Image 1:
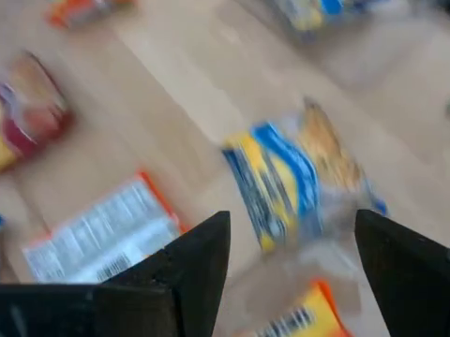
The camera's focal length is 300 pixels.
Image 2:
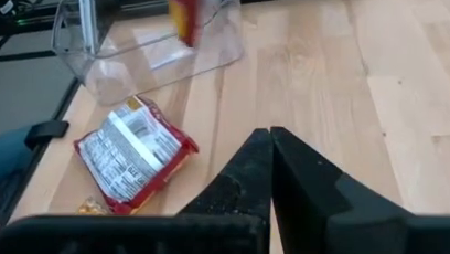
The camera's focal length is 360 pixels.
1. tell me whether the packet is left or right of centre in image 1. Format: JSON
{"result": "right"}
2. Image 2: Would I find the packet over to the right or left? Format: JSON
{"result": "left"}
